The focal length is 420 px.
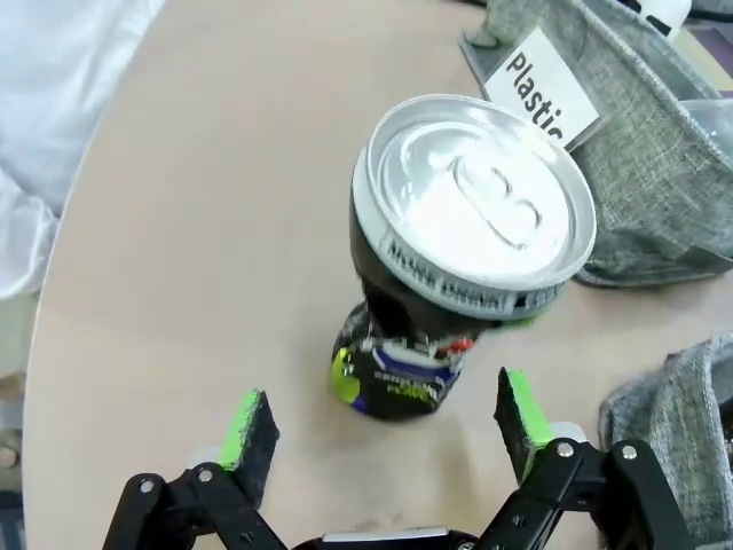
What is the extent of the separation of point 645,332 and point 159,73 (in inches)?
15.81

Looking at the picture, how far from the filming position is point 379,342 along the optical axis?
13.6 centimetres

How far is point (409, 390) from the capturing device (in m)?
0.156

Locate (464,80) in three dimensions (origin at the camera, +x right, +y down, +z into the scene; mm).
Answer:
(83, -170, 319)

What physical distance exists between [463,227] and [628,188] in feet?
0.573

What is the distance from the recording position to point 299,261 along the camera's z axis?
214mm

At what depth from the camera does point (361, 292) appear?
21.1 cm

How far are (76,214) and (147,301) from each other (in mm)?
83

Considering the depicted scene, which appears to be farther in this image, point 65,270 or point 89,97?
point 89,97

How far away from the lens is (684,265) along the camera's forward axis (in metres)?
0.212

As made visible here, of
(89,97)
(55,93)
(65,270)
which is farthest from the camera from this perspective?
(89,97)

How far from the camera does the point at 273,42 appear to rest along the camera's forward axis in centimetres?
30.6

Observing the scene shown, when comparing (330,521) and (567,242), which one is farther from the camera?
(330,521)

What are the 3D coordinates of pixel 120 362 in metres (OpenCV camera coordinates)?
(-0.118, 0.039, 0.173)

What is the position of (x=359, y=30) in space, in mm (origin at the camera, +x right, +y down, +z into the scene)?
(-7, -229, 333)

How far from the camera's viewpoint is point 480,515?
16.6cm

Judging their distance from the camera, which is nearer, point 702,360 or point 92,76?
point 702,360

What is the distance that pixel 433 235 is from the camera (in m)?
0.079

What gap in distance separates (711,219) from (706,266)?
66mm

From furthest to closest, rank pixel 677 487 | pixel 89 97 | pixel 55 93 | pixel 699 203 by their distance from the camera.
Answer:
1. pixel 89 97
2. pixel 55 93
3. pixel 699 203
4. pixel 677 487

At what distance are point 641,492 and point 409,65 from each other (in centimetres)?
33.6

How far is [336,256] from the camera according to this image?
21.9cm

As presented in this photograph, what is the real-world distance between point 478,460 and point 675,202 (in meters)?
0.165
